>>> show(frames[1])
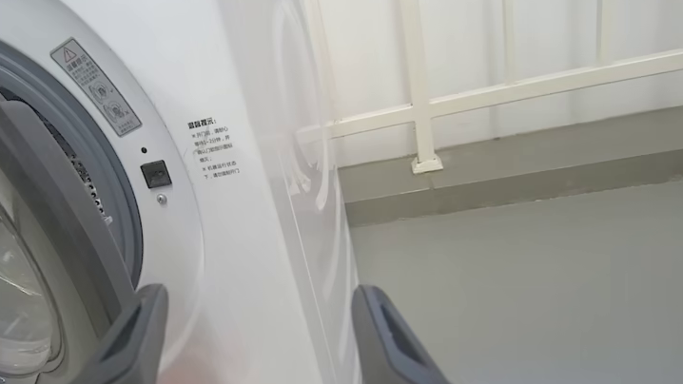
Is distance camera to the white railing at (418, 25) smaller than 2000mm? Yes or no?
yes
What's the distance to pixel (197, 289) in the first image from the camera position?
around 378mm
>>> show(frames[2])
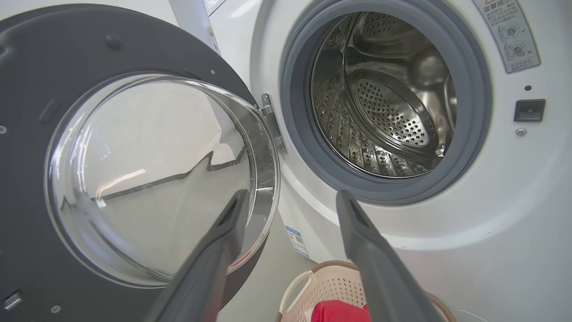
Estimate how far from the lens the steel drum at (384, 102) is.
around 579mm
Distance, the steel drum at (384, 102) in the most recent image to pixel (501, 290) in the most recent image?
around 449mm
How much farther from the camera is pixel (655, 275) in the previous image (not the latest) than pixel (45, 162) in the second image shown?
642mm
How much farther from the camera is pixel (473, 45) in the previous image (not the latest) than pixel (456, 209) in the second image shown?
776mm
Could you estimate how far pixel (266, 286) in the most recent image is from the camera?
around 604mm
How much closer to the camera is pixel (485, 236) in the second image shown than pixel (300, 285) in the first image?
124mm
